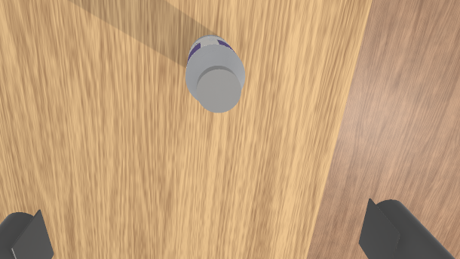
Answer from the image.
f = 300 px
Compared with the jaws, point [101, 237] is off to the left.
The fingertips lie closer to one of the bottle and point [250, 253]: the bottle.
Along the gripper's pointing direction, point [101, 237] lies ahead of the fingertips by 25.2 cm.
According to the wrist camera, point [101, 237] sits relative to the claw's center line at 24.1 cm down.
